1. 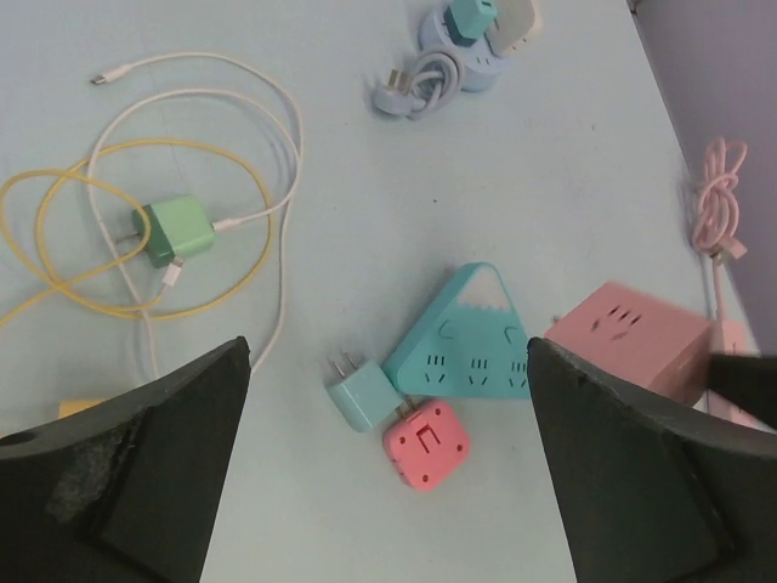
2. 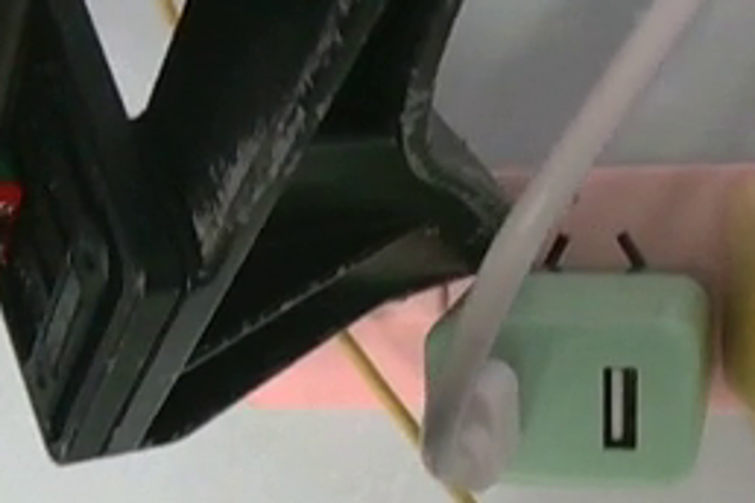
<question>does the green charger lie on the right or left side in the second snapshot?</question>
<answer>Right.</answer>
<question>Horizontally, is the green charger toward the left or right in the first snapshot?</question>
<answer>Left.</answer>
